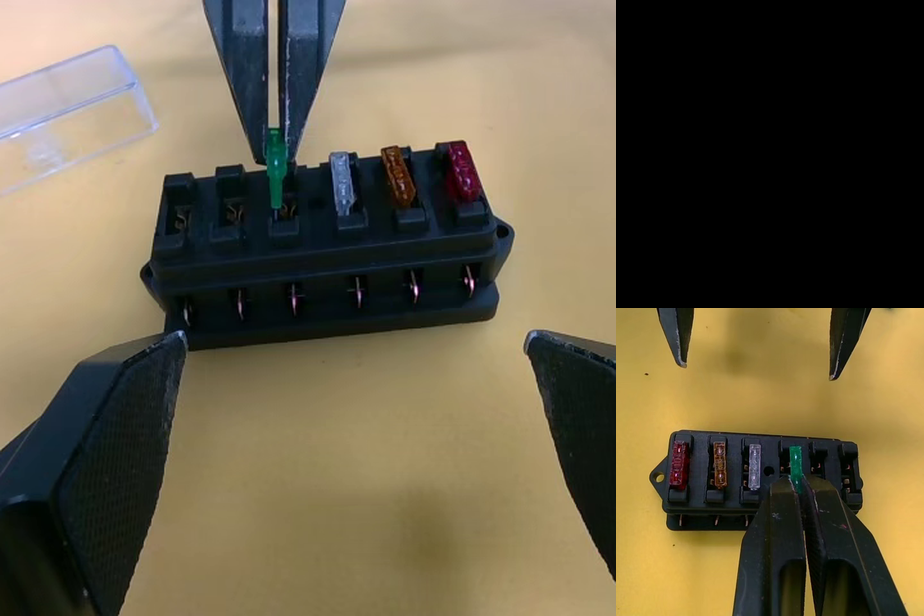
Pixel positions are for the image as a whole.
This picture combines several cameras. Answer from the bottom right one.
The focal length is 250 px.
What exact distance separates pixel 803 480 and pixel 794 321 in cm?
11.8

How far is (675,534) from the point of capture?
0.381 feet

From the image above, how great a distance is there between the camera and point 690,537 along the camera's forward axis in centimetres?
11.7

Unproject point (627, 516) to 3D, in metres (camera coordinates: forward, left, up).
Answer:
(0.115, 0.064, -0.024)

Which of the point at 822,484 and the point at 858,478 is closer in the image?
the point at 822,484

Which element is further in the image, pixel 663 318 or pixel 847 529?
pixel 663 318

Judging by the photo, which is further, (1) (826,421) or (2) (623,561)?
(1) (826,421)

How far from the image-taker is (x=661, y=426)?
0.129 metres

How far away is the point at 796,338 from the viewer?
0.160 metres

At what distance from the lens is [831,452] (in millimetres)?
121

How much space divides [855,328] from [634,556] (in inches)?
5.37

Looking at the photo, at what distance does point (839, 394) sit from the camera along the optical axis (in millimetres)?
153

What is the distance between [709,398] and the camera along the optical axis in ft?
0.453

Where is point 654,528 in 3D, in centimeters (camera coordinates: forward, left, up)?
(11.5, 5.2, -3.0)

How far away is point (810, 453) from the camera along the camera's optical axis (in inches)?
4.70

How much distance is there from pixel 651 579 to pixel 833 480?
9.1 centimetres

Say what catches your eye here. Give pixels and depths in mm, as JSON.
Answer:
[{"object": "green fuse", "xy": [794, 462], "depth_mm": 106}]

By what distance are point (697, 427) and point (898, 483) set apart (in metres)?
0.115
